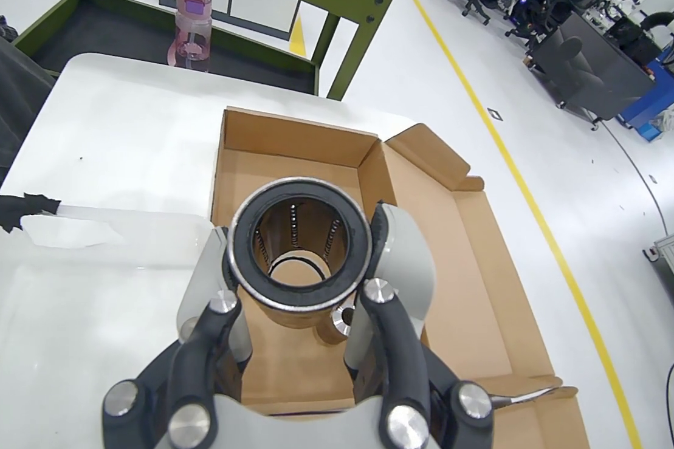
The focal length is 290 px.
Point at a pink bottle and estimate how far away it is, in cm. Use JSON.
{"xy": [190, 51], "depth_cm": 64.8}
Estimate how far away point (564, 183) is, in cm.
198.7
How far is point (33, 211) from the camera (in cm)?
21.1
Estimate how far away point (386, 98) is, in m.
1.721
